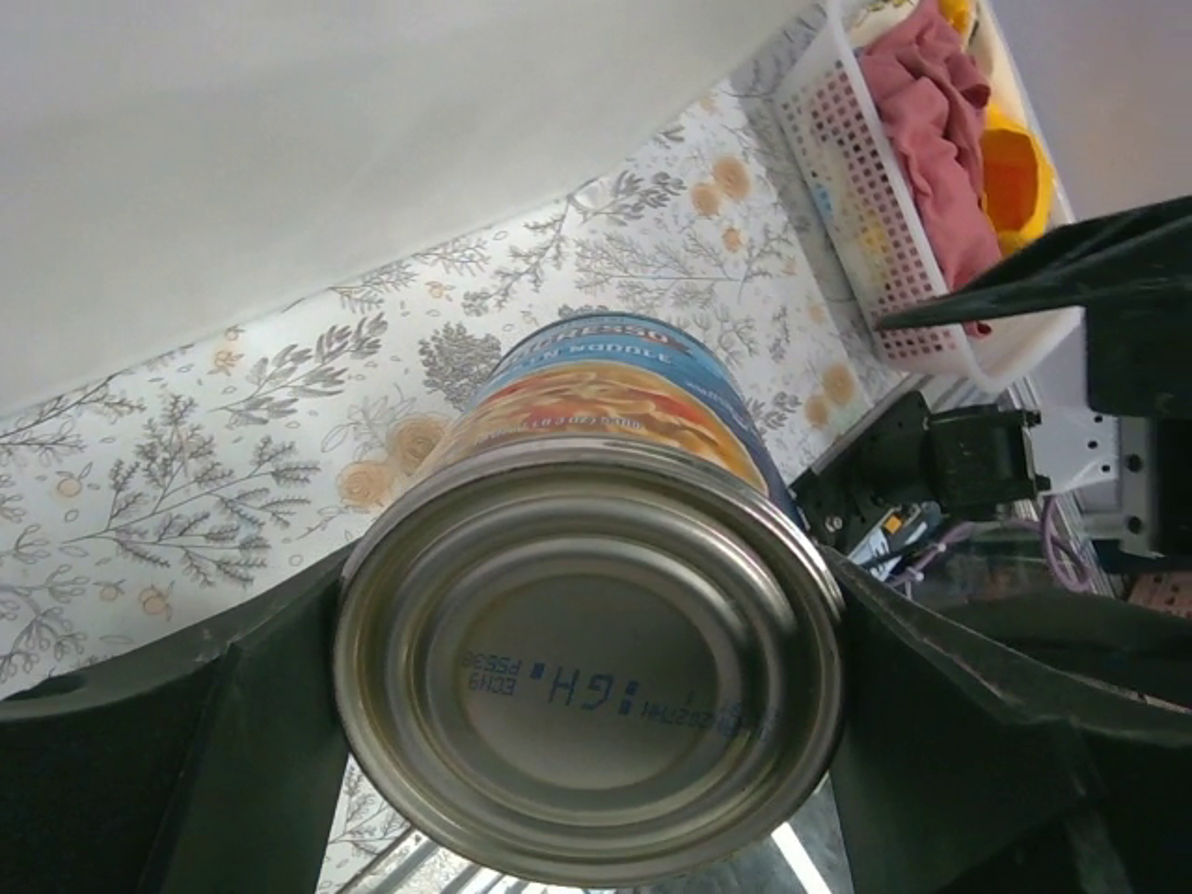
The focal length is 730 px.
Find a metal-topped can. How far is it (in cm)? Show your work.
Position in the image: (589, 675)
Edge pixels: (349, 738), (792, 513)
Size in pixels = sqrt((792 - 349)^2 + (738 - 513)^2) = 497 px
Real size ≈ 7.6 cm
Depth = focal length * real size / size in pixels = 730 * 7.6 / 497 = 11.2 cm
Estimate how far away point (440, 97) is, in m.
0.240
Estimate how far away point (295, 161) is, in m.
0.230
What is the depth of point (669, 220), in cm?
56.6
